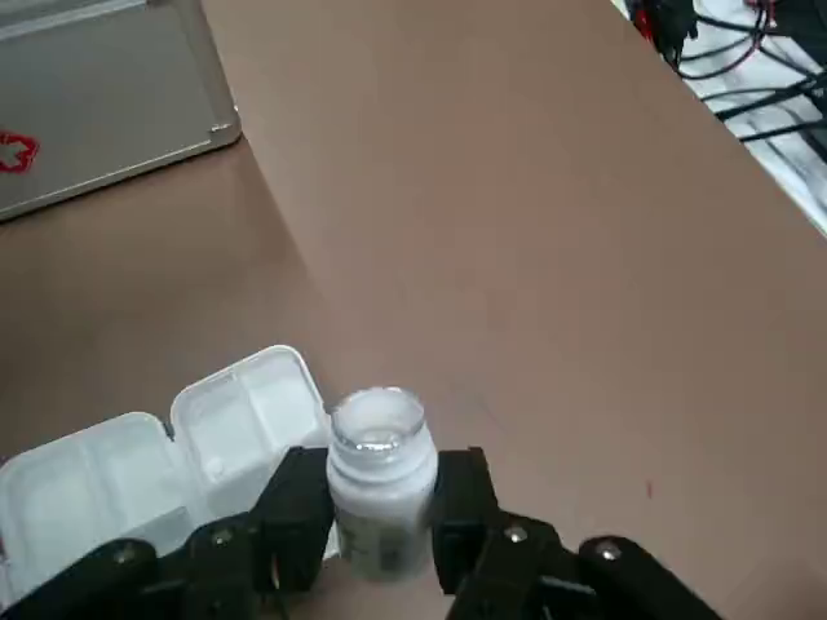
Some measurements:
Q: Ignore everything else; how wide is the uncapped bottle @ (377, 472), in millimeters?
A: 26 millimeters
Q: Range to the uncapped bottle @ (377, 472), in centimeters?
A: 11.5 centimeters
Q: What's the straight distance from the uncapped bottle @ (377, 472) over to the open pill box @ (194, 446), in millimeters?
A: 180 millimeters
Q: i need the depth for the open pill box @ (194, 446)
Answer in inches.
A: 10.1 inches
